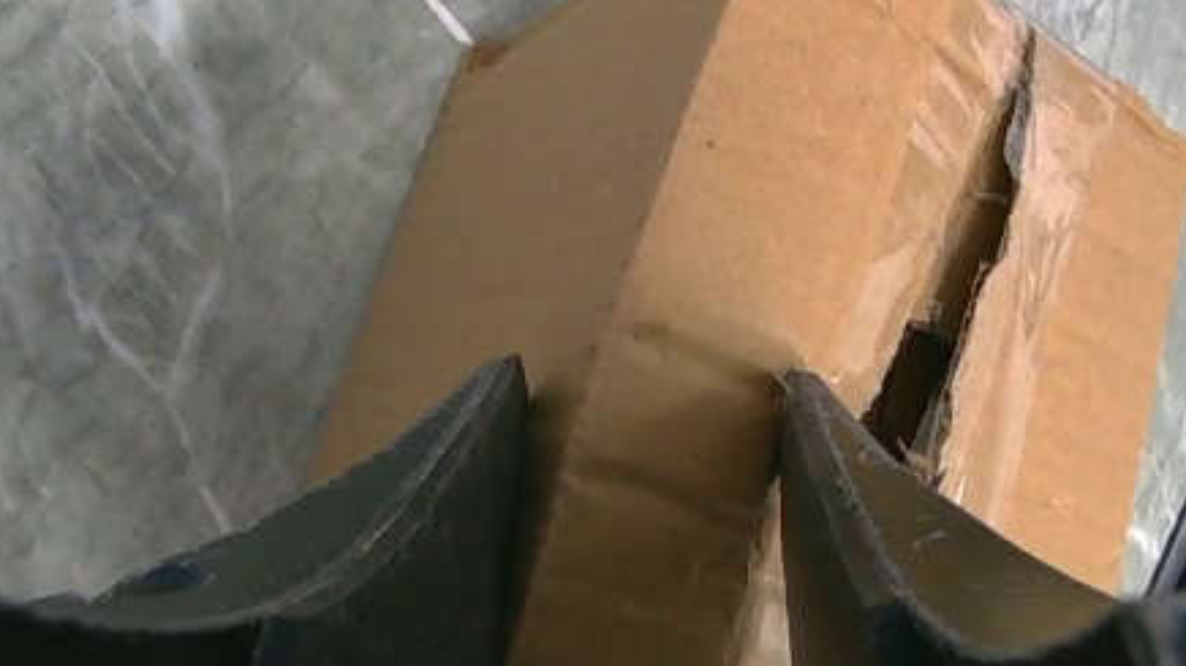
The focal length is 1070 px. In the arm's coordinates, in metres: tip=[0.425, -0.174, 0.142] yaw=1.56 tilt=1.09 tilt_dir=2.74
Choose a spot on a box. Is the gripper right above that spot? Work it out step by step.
Box: pixel (727, 175)
Where the gripper would land: (653, 391)
Error right in the picture: about 0.004 m
Error up in the picture: about 0.029 m
Picture right, in the arm's axes = (cos(yaw), sin(yaw)) = (cos(1.56), sin(1.56)) = (0.011, 1.000)
Picture up, in the arm's axes = (-sin(yaw), cos(yaw)) = (-1.000, 0.011)
Move = error right * picture right + error up * picture up = 0.004 * (0.011, 1.000) + 0.029 * (-1.000, 0.011) = (-0.029, 0.004) m
Goal = tip + move = (0.425, -0.174) + (-0.029, 0.004) = (0.396, -0.170) m
Length of the move = sqrt((-0.029)^2 + 0.004^2) = 0.029 m
Lined up (within 0.02 m)? 0.029 >= 0.02, so no
